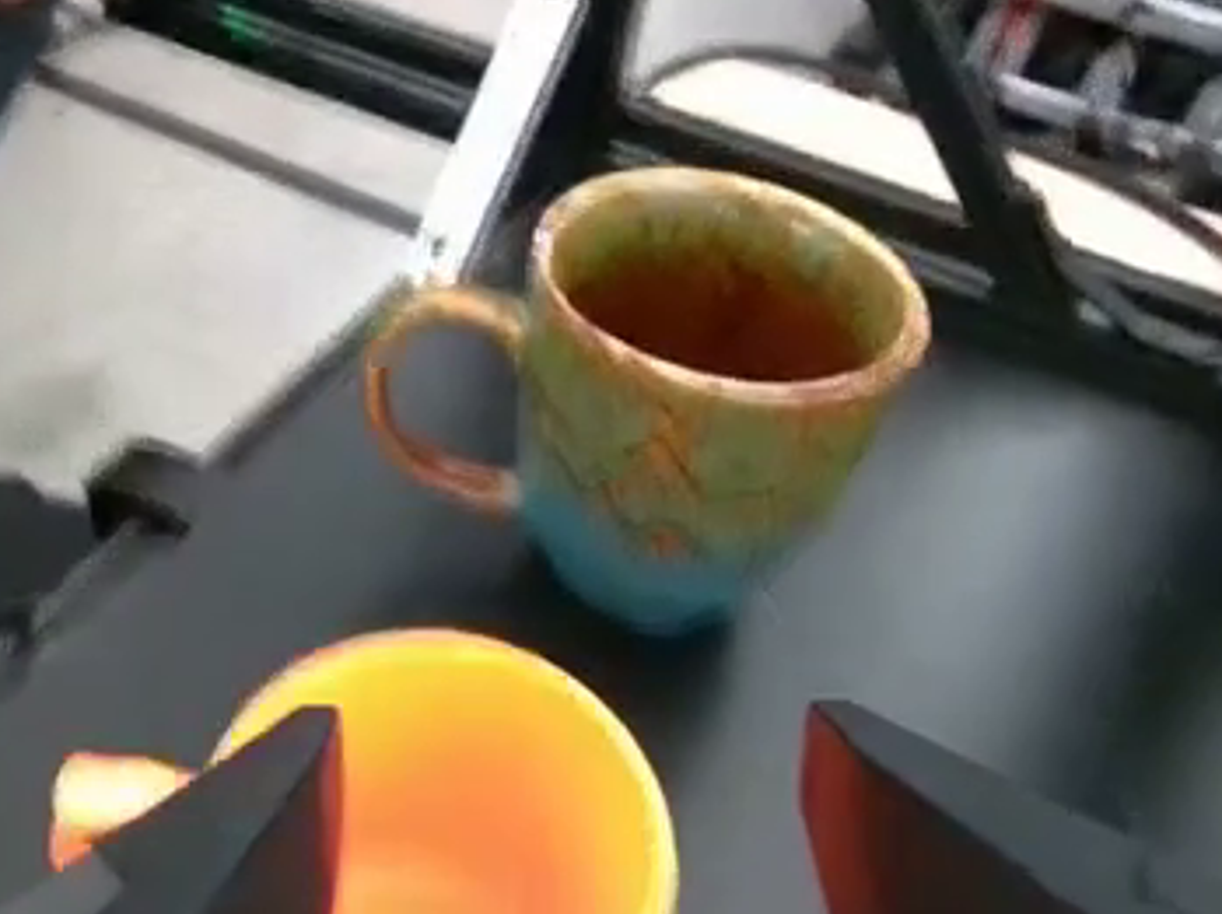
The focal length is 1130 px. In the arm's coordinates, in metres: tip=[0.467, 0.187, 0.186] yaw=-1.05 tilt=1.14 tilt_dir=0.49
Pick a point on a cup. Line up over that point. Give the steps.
Cup: pixel (456, 866)
Where the gripper would land: below the image
Error right in the image ≈ -0.001 m
Error up in the image ≈ 0.075 m
Image right, in the arm's axes = (cos(yaw), sin(yaw)) = (cos(-1.05), sin(-1.05)) = (0.498, -0.867)
Image up, in the arm's axes = (-sin(yaw), cos(yaw)) = (0.867, 0.498)
Move = error right × image right + error up × image up = -0.001 × (0.498, -0.867) + 0.075 × (0.867, 0.498) = (0.065, 0.038) m
New position = tip + move = (0.467, 0.187) + (0.065, 0.038) = (0.532, 0.225) m
Length of the move = √(0.065² + 0.038²) = 0.075 m
Lined up already (within 0.02 m)? 0.075 ≥ 0.02, so no
